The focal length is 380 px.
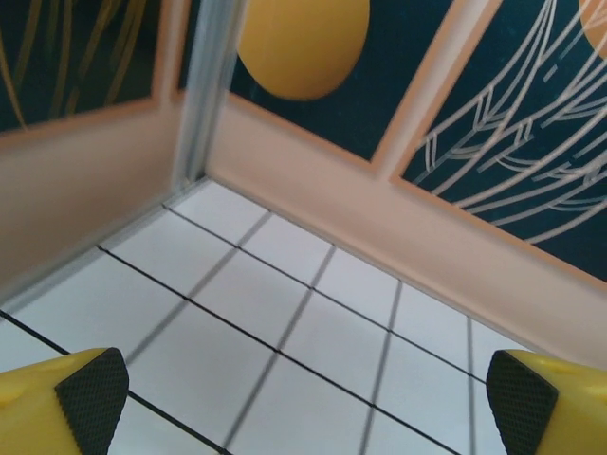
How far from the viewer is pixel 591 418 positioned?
2.44 inches

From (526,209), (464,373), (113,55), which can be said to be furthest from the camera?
(526,209)

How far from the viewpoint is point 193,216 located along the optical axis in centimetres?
46.1

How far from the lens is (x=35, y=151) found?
0.31 metres

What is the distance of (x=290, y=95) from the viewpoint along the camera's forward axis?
48.2 cm

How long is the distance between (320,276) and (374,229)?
0.12 m

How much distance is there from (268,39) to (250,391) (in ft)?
1.31

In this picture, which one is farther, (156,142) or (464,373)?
(156,142)

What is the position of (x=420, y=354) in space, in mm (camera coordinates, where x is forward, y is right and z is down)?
(411, 131, 137)

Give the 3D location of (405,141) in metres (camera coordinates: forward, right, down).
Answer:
(0.457, 0.127, -0.107)

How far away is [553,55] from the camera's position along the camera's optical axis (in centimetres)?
36.9

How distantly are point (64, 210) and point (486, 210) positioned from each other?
0.47 meters

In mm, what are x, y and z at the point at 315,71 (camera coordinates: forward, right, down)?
(458, 17, -194)

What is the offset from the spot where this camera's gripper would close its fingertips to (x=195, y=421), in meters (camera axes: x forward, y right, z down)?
(0.185, -0.081, 0.109)

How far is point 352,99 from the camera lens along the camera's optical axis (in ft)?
1.50

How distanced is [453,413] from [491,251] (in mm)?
214

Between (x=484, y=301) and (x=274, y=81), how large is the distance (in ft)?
1.34

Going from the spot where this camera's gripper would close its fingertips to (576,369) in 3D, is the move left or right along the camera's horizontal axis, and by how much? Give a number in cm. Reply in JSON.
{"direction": "right", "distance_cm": 5.5}

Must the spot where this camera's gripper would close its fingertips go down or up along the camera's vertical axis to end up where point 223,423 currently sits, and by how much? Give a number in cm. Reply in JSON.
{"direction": "down", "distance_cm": 11.4}

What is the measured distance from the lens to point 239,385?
12.30 inches

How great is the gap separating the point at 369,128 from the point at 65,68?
1.053 ft

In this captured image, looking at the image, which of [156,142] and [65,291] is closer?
[65,291]

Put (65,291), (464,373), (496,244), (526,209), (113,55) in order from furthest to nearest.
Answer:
(496,244) > (526,209) > (464,373) > (113,55) > (65,291)

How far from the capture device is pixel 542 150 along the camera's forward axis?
1.344ft

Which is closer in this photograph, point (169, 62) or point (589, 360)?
point (169, 62)

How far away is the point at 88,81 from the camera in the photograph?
0.34 metres

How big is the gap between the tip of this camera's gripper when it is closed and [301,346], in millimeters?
283
